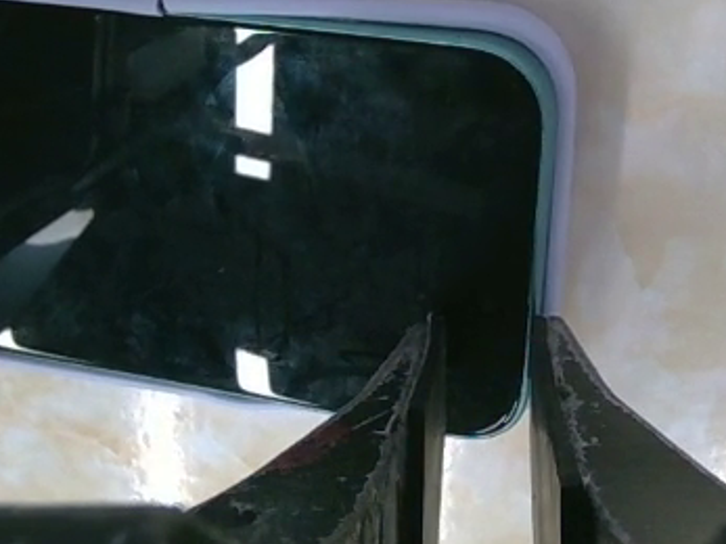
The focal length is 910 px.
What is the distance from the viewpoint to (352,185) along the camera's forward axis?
0.489ft

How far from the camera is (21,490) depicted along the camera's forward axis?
0.741 feet

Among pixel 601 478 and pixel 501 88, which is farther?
pixel 501 88

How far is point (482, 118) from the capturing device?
137 mm

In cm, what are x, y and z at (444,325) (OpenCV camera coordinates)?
(1.4, 0.8, 14.7)

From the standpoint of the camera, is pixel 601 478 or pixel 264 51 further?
pixel 264 51

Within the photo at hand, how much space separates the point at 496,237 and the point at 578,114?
0.080ft

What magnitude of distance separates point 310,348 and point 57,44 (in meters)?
0.066

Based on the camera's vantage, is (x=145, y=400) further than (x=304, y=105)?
Yes

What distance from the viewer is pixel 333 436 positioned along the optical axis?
9.6cm

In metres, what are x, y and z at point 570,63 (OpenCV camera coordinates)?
(0.033, -0.033, 0.138)

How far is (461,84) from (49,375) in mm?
118

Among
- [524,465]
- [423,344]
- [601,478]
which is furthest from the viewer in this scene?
[524,465]

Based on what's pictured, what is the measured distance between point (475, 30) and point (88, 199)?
7.6 centimetres

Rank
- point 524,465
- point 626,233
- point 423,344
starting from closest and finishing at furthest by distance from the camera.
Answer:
point 423,344 → point 626,233 → point 524,465

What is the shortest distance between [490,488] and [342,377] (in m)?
0.044

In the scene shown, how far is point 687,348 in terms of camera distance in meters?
0.160

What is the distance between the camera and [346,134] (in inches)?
5.72

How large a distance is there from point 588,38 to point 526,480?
0.302 feet

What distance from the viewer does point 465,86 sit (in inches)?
5.33

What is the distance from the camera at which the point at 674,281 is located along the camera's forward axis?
0.505 feet

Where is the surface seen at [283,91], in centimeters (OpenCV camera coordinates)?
(-1.2, -2.9, 14.5)

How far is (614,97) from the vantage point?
0.141 metres
